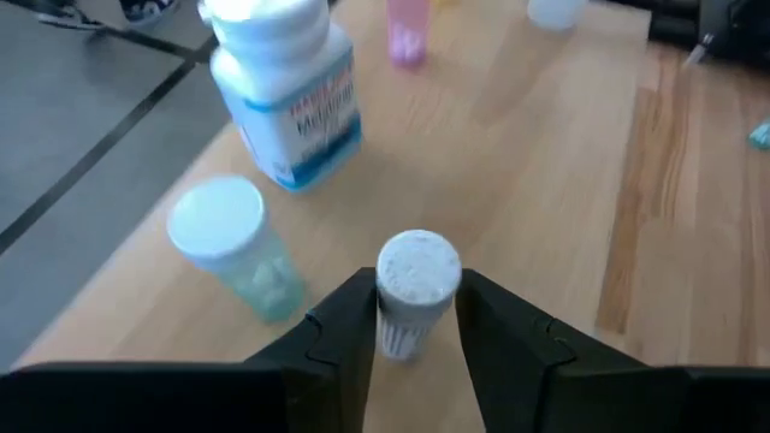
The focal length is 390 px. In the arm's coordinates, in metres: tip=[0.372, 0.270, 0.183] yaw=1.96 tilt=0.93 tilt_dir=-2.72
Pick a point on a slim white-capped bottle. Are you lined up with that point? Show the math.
Slim white-capped bottle: at (419, 267)
Spot straight below the gripper: (423, 287)
Gap right in the image: about -0.002 m
Gap up in the image: about -0.005 m, ignoring height (the point only appears above the landing spot because of the viewpoint)
Image right, in the arm's axes = (cos(yaw), sin(yaw)) = (cos(1.96), sin(1.96)) = (-0.379, 0.925)
Image up, in the arm's axes = (-sin(yaw), cos(yaw)) = (-0.925, -0.379)
Move = gap right * image right + gap up * image up = -0.002 * (-0.379, 0.925) + (-0.005) * (-0.925, -0.379) = (0.005, 0.000) m
Goal = tip + move = (0.372, 0.270) + (0.005, 0.000) = (0.377, 0.270) m
Distance to move = sqrt(0.005^2 + 0.000^2) = 0.005 m
Lined up (within 0.02 m)? 0.005 < 0.02, so yes
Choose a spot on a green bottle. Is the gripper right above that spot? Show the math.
Green bottle: at (229, 241)
Spot straight below the gripper: (423, 287)
Gap right in the image: about -0.052 m
Gap up in the image: about 0.008 m
Image right, in the arm's axes = (cos(yaw), sin(yaw)) = (cos(1.96), sin(1.96)) = (-0.379, 0.925)
Image up, in the arm's axes = (-sin(yaw), cos(yaw)) = (-0.925, -0.379)
Move = gap right * image right + gap up * image up = -0.052 * (-0.379, 0.925) + 0.008 * (-0.925, -0.379) = (0.012, -0.051) m
Goal = tip + move = (0.372, 0.270) + (0.012, -0.051) = (0.384, 0.219) m
Distance to move = sqrt(0.012^2 + (-0.051)^2) = 0.052 m
Lined up (within 0.02 m)? 0.052 >= 0.02, so no
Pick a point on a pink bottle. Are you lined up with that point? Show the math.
Pink bottle: at (407, 29)
Spot straight below the gripper: (423, 287)
Gap right in the image: about 0.000 m
Gap up in the image: about 0.163 m
Image right, in the arm's axes = (cos(yaw), sin(yaw)) = (cos(1.96), sin(1.96)) = (-0.379, 0.925)
Image up, in the arm's axes = (-sin(yaw), cos(yaw)) = (-0.925, -0.379)
Move = gap right * image right + gap up * image up = 0.000 * (-0.379, 0.925) + 0.163 * (-0.925, -0.379) = (-0.151, -0.062) m
Goal = tip + move = (0.372, 0.270) + (-0.151, -0.062) = (0.221, 0.208) m
Distance to move = sqrt((-0.151)^2 + (-0.062)^2) = 0.163 m
Lined up (within 0.02 m)? 0.163 >= 0.02, so no
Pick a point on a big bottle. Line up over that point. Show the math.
Big bottle: at (289, 98)
Spot straight below the gripper: (423, 287)
Gap right in the image: about -0.045 m
Gap up in the image: about 0.070 m
Image right, in the arm's axes = (cos(yaw), sin(yaw)) = (cos(1.96), sin(1.96)) = (-0.379, 0.925)
Image up, in the arm's axes = (-sin(yaw), cos(yaw)) = (-0.925, -0.379)
Move = gap right * image right + gap up * image up = -0.045 * (-0.379, 0.925) + 0.070 * (-0.925, -0.379) = (-0.048, -0.068) m
Goal = tip + move = (0.372, 0.270) + (-0.048, -0.068) = (0.324, 0.202) m
Distance to move = sqrt((-0.048)^2 + (-0.068)^2) = 0.083 m
Lined up before moving (within 0.02 m)? 0.083 >= 0.02, so no
